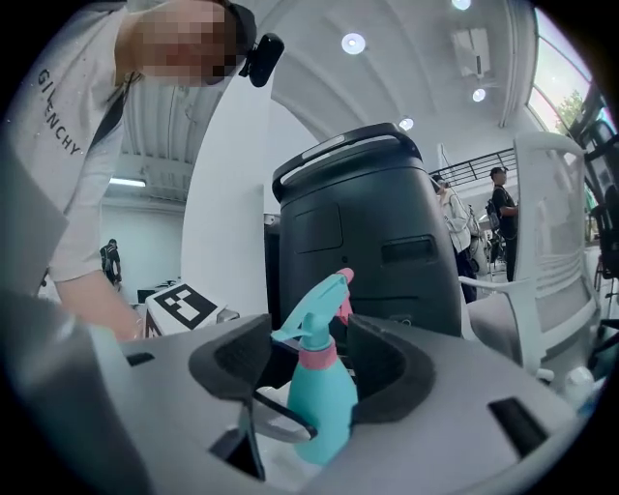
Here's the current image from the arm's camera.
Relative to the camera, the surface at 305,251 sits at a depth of 417 millimeters.
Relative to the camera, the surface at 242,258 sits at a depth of 400 millimeters.
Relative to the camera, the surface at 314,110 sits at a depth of 3522 millimeters.
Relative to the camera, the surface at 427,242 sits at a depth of 267 millimeters.
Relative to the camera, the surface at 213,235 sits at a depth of 350 millimeters.
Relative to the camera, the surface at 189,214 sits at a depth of 309 millimeters.
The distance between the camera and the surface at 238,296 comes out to 372 millimeters.
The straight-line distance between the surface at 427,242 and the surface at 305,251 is 308 millimeters.
